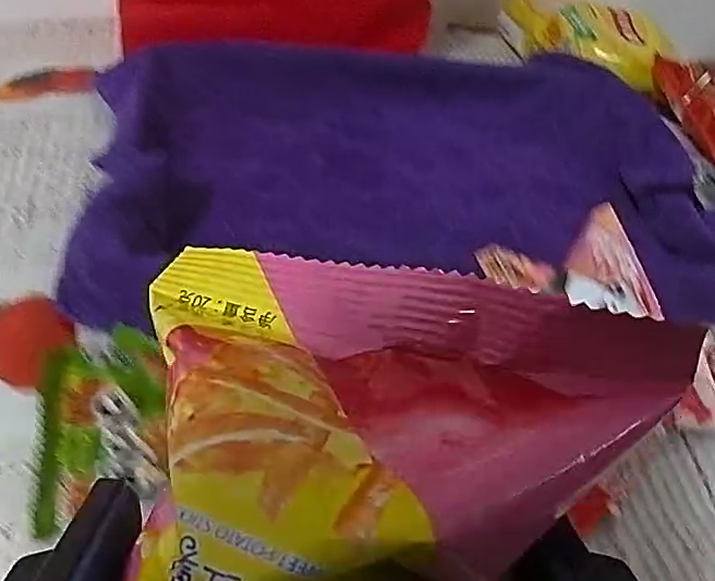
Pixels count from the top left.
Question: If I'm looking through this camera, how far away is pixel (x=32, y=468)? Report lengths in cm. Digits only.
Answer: 22.2

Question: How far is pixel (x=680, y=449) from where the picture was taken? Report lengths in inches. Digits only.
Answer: 10.9

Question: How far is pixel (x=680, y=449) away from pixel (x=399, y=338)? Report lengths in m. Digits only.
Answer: 0.232

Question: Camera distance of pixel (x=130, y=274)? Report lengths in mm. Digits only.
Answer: 254

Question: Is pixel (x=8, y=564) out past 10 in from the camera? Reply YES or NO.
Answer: NO.

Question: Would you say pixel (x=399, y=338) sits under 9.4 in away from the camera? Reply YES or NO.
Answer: YES.

